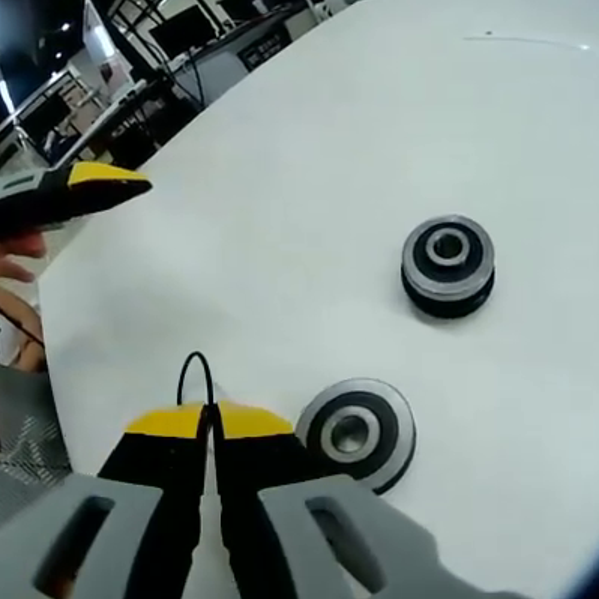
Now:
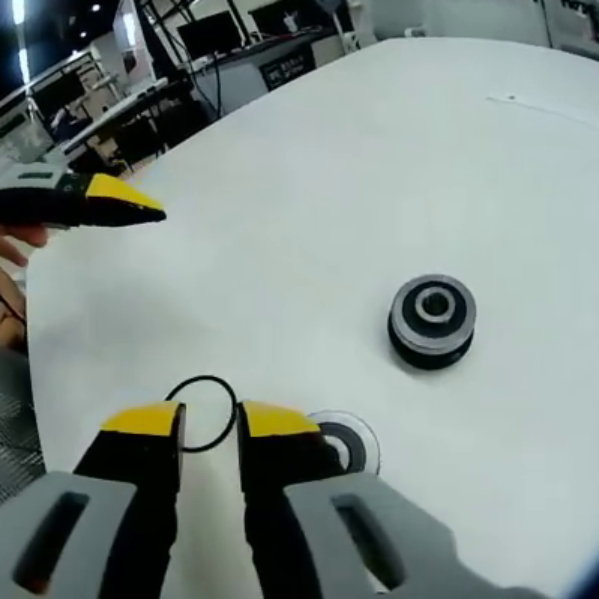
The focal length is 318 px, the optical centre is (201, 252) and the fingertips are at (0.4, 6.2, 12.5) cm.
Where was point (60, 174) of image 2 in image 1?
[42, 173]
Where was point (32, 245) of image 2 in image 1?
[33, 256]
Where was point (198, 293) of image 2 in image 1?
[204, 278]
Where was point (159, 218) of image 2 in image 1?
[146, 189]
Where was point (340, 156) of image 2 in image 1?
[326, 120]
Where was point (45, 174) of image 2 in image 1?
[28, 178]
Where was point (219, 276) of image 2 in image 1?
[223, 258]
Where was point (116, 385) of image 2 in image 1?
[133, 387]
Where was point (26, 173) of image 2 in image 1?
[10, 182]
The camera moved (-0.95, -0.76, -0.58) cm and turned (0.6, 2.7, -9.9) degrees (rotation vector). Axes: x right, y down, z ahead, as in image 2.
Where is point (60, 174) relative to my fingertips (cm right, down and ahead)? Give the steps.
Match in image 1: (42, 173)
Lens distortion: too large to triangulate
Depth: about 18.1 cm
Right of the camera: about -8.8 cm
Down from the camera: about -4.9 cm
From the fingertips = (right, down, depth) - fingertips = (-8.8, -4.9, 18.1) - (0.4, 6.2, 12.5) = (-9.2, -11.1, 5.6) cm
Between the fingers? no
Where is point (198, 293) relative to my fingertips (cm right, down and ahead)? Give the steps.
Match in image 1: (204, 278)
Lens distortion: small
With the camera's turn undone = (204, 278) rotated by (-0.6, -2.7, 9.9) degrees = (184, 280)
Shift in x = 184 - 198 = -14 px
Pixels from centre = 184 - 201 = -17 px
Depth = (focal length * move right - pixels from centre * move ahead) / shift = (318 * (-0.95) - (-17) * (-0.58)) / (-14) = (-302.1 - 9.86) / (-14) = -311.96 / (-14) = 22.3 cm
Right of the camera = (x - centre x) * depth / focal length = (198 - 201) * 22.3 / 318 = -0.2 cm
Down from the camera = (y - centre y) * depth / focal length = (293 - 252) * 22.3 / 318 = 2.9 cm
From the fingertips = (right, down, depth) - fingertips = (-0.2, 2.9, 22.3) - (0.4, 6.2, 12.5) = (-0.6, -3.3, 9.8) cm
Between the fingers? no
